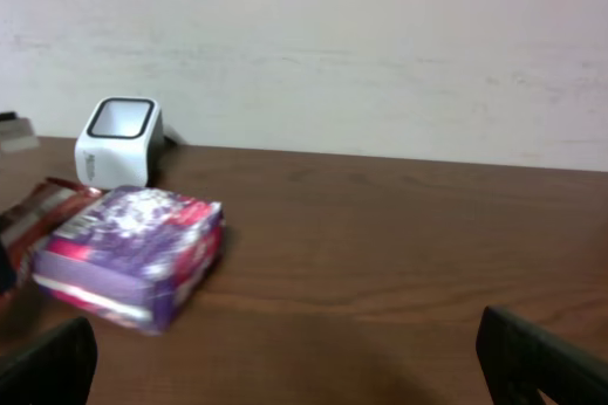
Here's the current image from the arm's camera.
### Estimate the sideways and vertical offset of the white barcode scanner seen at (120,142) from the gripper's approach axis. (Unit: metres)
Move the gripper 0.193 m to the left and 0.044 m down.

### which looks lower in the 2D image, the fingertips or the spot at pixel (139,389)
In the 2D image, the spot at pixel (139,389) appears lower than the fingertips.

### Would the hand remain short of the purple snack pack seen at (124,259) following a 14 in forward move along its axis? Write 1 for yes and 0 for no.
0

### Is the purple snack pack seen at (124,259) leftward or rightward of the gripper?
Confirmed: left.

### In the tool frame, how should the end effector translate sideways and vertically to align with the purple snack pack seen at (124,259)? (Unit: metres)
Aligning the claw with the purple snack pack seen at (124,259) in the gripper frame takes 0.115 m to the left and 0.079 m down.

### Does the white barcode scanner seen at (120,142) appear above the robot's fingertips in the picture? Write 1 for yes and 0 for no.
1.

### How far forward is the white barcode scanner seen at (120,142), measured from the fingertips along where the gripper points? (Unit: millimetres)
The white barcode scanner seen at (120,142): 374 mm.

